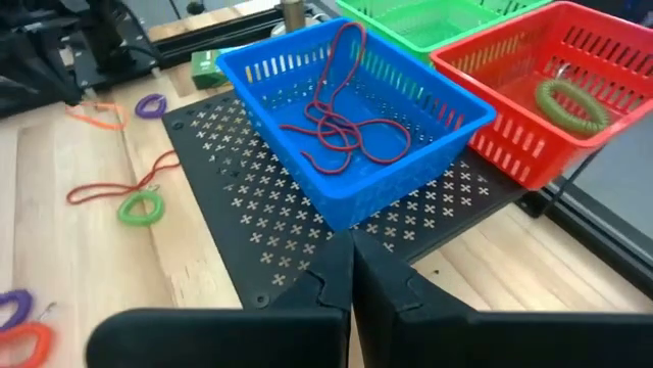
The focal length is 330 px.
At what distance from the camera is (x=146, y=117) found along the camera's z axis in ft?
1.633

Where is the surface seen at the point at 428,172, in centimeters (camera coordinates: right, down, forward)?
(6.4, -0.9, 20.3)

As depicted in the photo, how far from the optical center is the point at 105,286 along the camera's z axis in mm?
329

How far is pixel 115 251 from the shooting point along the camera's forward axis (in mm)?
354

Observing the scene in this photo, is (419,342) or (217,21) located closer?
(419,342)

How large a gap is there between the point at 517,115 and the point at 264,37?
1.877ft

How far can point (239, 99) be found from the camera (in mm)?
292

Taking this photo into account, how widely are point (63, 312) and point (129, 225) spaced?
101 mm

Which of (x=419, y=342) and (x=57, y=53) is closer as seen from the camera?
(x=419, y=342)

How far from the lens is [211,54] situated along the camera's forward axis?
0.561m

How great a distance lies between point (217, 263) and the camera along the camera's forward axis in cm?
34.3

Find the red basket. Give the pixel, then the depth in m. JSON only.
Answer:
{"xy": [552, 92], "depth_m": 0.267}

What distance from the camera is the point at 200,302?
0.317 m

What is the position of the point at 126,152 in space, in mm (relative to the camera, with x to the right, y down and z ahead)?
(-272, -46, 452)

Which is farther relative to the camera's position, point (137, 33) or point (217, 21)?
point (217, 21)

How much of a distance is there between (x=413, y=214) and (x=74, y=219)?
0.389 m

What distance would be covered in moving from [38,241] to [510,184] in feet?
1.547

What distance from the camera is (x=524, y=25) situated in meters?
0.256
